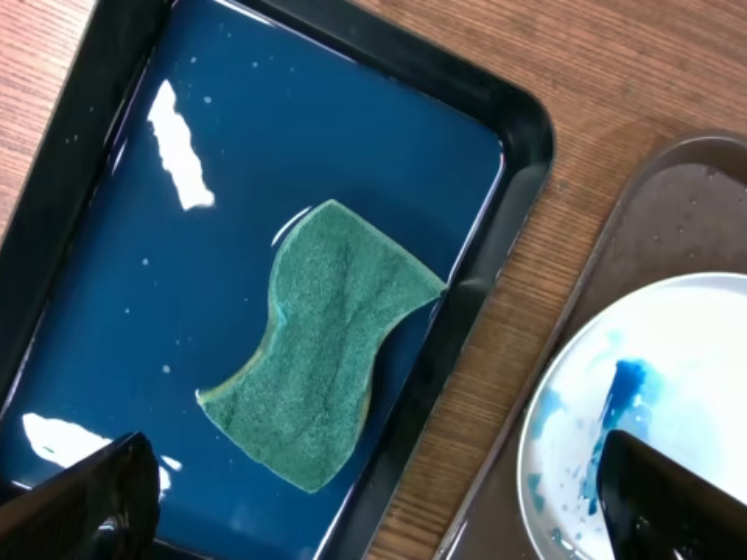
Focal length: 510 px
[request] What is the distance between the camera and the blue-smeared plate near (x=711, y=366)? I need it in cm.
[reply] approx. 26.0cm
[request] Am I, at my fingertips, closer than 53cm to the tray near (x=722, y=210)? Yes or no?
[reply] yes
[request] Which way, and how far, should the hand shift sideways to be centered on the blue-smeared plate? I need it in cm.
[reply] right 17.3cm
[request] Right or left: which way to slide the gripper toward the green sponge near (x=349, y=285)?
[reply] left
[request] How much more forward travel do the fingers need to be level with the green sponge? I need it in cm.
[reply] approx. 12.2cm
